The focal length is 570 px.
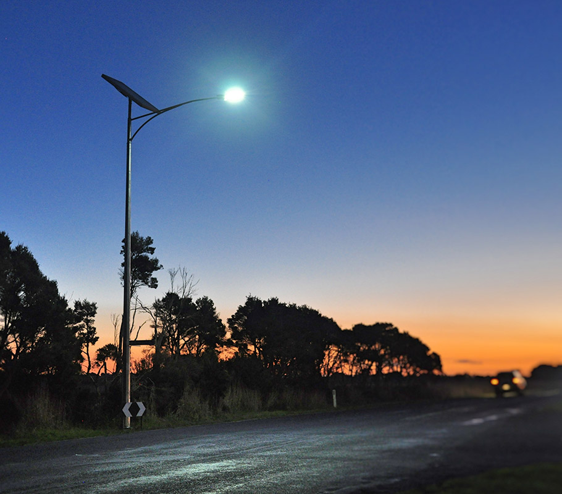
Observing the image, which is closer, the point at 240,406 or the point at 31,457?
the point at 31,457

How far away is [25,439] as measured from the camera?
15.8 m

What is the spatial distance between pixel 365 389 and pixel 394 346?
23.0ft

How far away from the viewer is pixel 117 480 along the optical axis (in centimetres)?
897

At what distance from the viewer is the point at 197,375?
2809cm

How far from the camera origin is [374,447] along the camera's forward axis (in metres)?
11.2

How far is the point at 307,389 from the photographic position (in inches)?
1496

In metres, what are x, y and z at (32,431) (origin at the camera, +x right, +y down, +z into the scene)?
(-7.61, 5.65, 17.39)

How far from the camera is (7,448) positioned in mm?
13953

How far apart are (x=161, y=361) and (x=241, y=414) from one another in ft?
14.6

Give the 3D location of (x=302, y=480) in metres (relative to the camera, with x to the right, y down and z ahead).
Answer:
(0.33, 3.47, 8.44)

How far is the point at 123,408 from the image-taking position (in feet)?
60.8

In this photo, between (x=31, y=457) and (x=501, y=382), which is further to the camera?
(x=31, y=457)

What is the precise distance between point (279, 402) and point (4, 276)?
15936 mm

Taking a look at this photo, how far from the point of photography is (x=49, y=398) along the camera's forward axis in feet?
75.3

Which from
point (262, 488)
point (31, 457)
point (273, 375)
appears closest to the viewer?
point (262, 488)

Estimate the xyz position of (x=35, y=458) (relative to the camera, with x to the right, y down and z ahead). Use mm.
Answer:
(-5056, 4357, 11695)

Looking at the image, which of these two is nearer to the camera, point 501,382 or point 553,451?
point 553,451

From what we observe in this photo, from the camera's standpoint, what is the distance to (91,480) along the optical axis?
8.98 meters

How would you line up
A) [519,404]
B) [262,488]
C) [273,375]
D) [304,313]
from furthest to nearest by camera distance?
[304,313], [273,375], [262,488], [519,404]

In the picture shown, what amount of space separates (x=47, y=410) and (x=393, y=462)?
14.0 meters

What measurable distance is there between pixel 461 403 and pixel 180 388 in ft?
64.5

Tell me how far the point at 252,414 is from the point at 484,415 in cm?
2125
